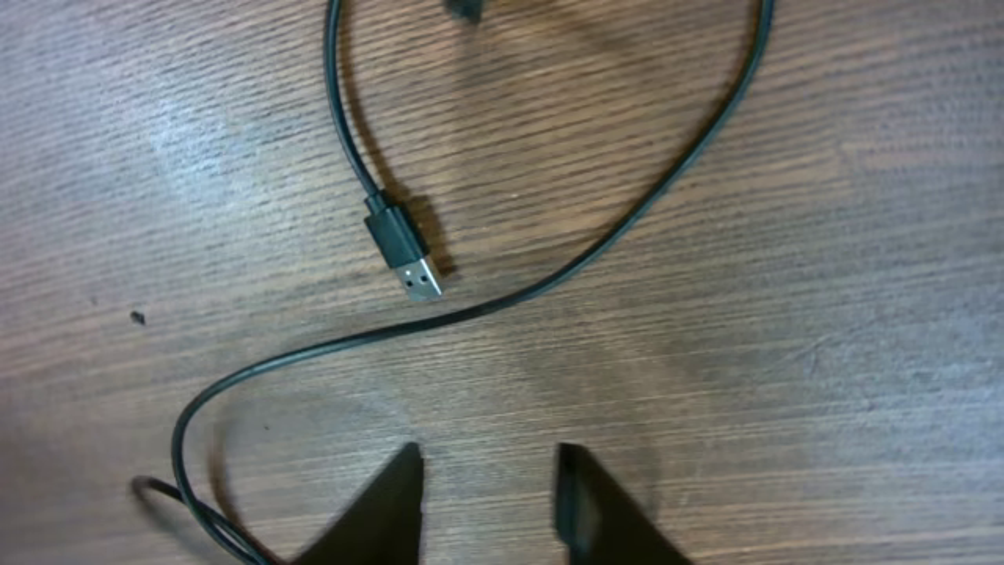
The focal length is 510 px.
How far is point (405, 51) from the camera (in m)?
0.138
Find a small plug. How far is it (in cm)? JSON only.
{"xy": [396, 234], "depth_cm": 14.5}
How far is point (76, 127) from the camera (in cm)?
15.5
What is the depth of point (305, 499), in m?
0.192
